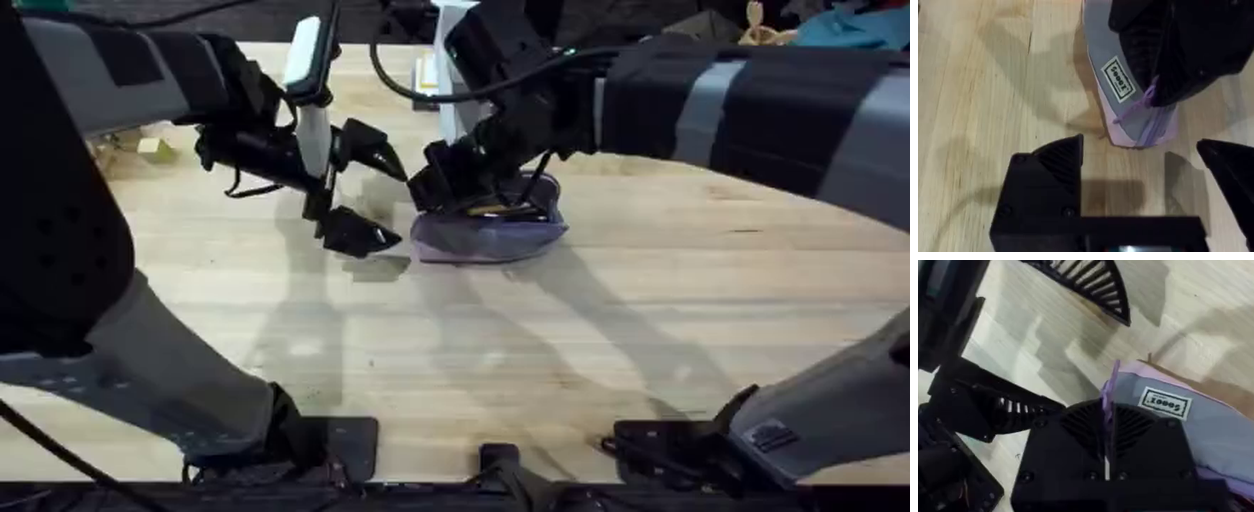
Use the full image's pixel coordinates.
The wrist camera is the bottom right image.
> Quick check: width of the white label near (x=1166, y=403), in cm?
1.7 cm
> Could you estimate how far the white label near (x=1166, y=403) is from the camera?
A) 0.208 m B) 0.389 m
A
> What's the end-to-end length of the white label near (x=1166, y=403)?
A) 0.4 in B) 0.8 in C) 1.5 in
C
